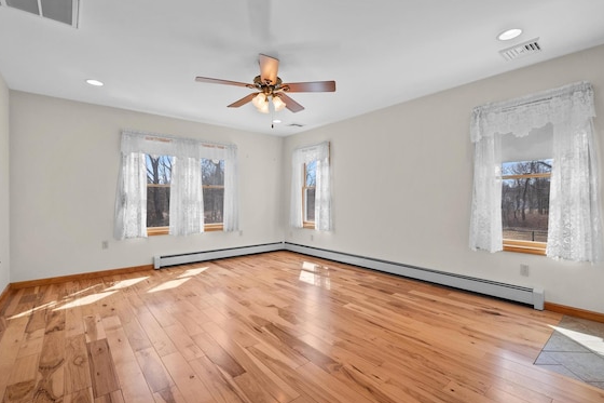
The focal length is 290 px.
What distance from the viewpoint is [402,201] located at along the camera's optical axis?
4367mm

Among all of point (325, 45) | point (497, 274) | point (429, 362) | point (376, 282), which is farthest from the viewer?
point (376, 282)

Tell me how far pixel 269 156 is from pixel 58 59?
3.89 m

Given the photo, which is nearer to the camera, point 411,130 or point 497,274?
point 497,274

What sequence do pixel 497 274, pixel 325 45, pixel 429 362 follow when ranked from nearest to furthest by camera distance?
1. pixel 429 362
2. pixel 325 45
3. pixel 497 274

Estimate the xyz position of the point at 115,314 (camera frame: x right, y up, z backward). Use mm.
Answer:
(-1889, -1148, -3000)

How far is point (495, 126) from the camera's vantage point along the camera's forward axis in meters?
3.35

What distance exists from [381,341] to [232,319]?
4.61 ft

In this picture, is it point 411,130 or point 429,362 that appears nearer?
point 429,362

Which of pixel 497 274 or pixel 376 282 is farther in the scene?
pixel 376 282

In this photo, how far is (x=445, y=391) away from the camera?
178 cm

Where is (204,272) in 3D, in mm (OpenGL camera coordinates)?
(-1548, -1127, -4671)

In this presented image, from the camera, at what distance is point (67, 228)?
13.8ft

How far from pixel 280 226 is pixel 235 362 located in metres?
4.56

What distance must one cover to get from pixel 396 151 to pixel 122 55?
3652 mm

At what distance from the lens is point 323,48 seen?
2.78m

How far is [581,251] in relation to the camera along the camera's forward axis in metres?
2.75

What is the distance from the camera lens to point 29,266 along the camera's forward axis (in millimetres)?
3942

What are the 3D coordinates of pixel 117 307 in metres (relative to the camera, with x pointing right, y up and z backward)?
(-2.01, -1.15, -3.21)

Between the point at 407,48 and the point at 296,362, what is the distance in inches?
114

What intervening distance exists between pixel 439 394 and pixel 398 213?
2.92 metres

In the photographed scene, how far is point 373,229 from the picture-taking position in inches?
189

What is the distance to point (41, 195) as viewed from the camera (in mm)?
4022
